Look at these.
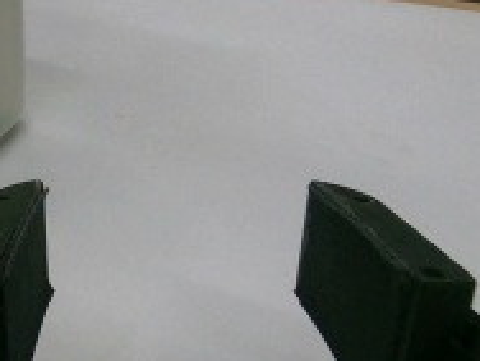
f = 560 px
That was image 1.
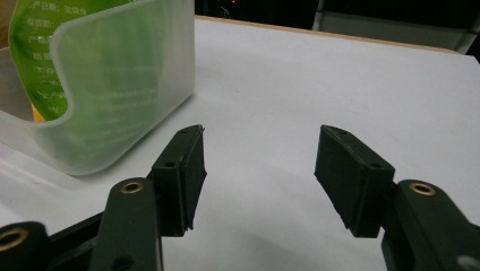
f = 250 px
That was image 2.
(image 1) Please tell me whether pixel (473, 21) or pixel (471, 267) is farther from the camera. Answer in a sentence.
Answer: Of the two, pixel (473, 21) and pixel (471, 267), the farther is pixel (473, 21).
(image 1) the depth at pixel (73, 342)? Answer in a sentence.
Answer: Pixel (73, 342) appears at a camera distance of 5.6 inches.
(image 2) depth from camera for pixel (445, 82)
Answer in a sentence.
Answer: Pixel (445, 82) has a depth from the camera of 10.0 inches.
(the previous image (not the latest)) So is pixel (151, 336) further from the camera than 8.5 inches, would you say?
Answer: no
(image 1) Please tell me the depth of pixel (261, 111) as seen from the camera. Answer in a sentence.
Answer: The z-distance from the camera to pixel (261, 111) is 9.9 inches.
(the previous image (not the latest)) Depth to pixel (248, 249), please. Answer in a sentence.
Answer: The distance from the camera to pixel (248, 249) comes out to 7.1 inches.
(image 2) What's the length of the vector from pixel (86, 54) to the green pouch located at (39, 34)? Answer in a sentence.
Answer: The real-world distance between pixel (86, 54) and the green pouch located at (39, 34) is approximately 0.7 inches.
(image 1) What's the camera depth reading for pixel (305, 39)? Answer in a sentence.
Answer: Measured from the camera, pixel (305, 39) is 12.4 inches away.
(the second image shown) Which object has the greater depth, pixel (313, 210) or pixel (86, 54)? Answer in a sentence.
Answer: Of pixel (313, 210) and pixel (86, 54), the more distant from the viewpoint is pixel (313, 210).
